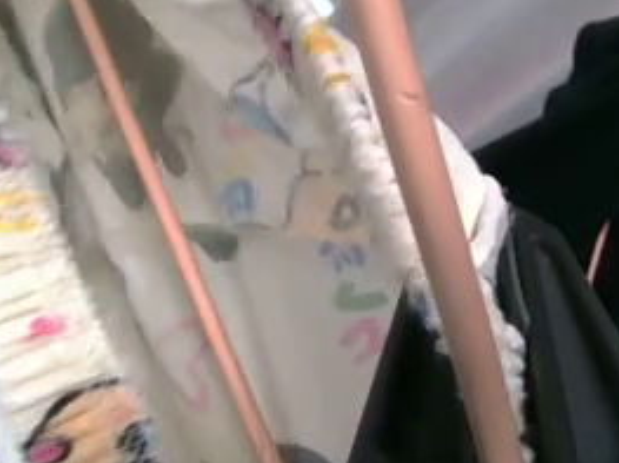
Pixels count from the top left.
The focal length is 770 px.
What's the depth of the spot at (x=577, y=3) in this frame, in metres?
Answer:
Approx. 1.203 metres.
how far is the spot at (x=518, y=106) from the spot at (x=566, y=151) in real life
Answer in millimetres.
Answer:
Approx. 831 millimetres.
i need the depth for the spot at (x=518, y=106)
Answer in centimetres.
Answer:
Approx. 134.2 centimetres.
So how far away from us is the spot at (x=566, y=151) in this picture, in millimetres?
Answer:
Approx. 549 millimetres.
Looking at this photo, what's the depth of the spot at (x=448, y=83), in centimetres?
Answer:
Approx. 147.7 centimetres.
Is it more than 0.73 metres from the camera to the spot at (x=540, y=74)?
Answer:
Yes.
